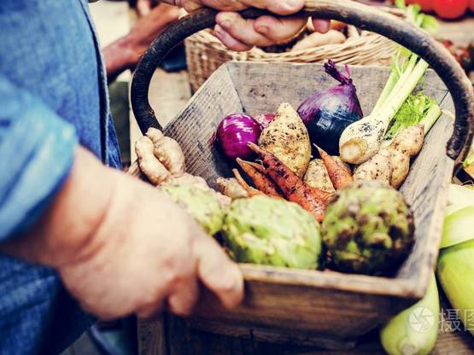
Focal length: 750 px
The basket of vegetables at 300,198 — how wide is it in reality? Around 14.1in across.
